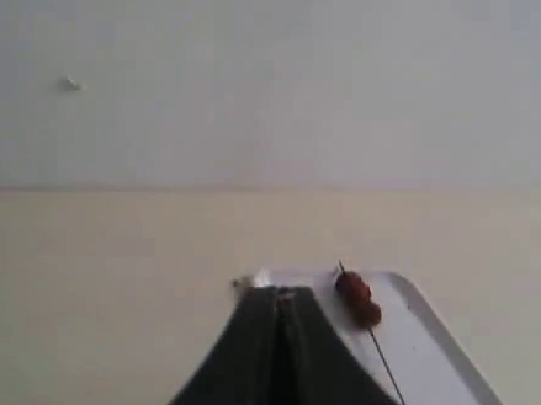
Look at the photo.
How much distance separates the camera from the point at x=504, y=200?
94.5cm.

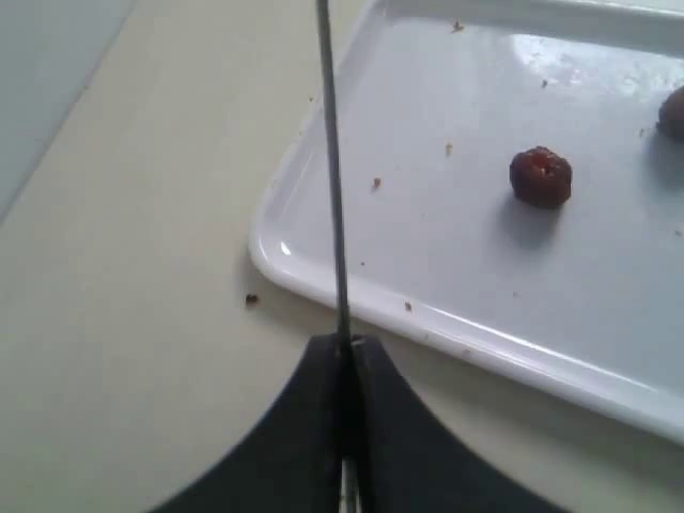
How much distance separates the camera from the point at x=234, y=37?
33.1cm.

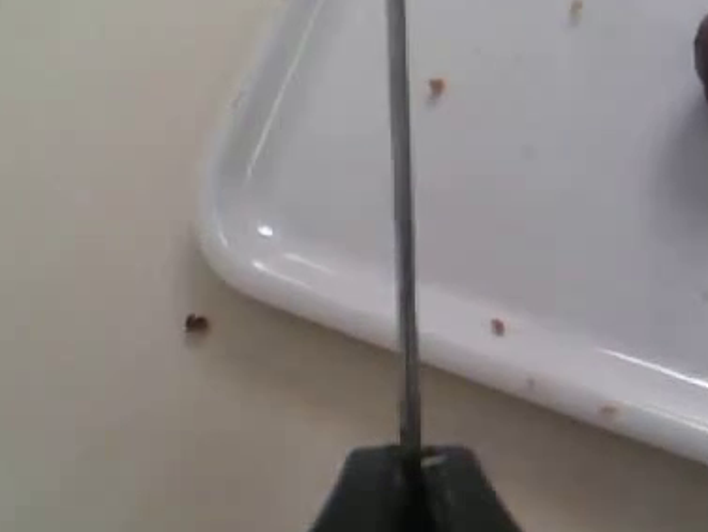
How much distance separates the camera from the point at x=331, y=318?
21.6cm.

